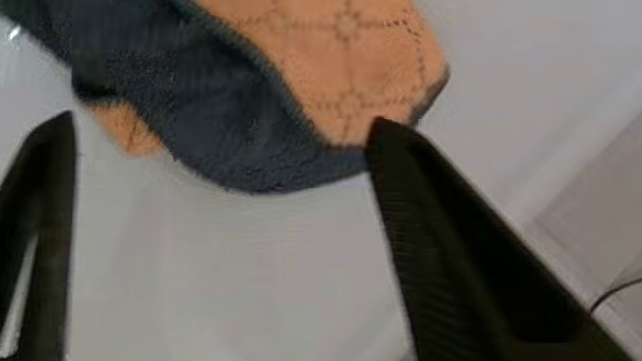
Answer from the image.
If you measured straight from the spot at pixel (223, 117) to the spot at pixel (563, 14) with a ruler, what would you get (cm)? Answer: 14.3 cm
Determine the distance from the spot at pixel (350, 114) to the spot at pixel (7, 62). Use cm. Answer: 13.7 cm
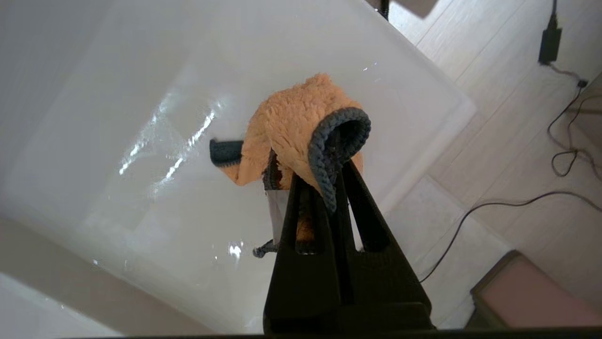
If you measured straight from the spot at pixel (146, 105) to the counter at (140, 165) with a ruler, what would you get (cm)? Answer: 6.0 cm
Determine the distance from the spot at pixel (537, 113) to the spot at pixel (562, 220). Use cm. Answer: 47.6 cm
